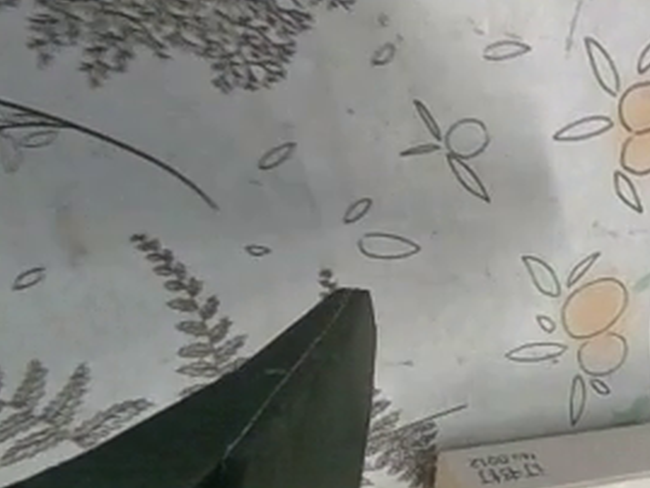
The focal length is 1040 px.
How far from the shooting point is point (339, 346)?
0.119 metres

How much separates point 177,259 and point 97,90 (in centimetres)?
2.7

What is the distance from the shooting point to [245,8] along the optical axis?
5.74 inches

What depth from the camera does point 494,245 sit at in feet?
0.557

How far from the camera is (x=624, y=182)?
171mm

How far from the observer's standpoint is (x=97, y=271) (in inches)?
6.14

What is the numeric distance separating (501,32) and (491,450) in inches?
2.88

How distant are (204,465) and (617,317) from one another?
0.373 ft

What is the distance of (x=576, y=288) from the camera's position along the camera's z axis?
0.177 meters

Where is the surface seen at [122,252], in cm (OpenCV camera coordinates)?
(-2.8, 0.1, 15.5)

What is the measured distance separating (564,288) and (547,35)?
0.148 ft

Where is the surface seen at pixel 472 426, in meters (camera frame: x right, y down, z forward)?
(0.026, 0.032, 0.183)

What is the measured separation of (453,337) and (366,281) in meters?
0.019

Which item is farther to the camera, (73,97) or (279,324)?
(279,324)

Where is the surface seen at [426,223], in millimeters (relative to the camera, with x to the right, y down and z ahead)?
(16, -3, 165)

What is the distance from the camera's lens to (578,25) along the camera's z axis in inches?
6.21

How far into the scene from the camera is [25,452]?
0.539 feet

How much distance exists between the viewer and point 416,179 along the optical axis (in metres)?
0.162

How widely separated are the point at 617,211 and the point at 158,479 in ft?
0.366
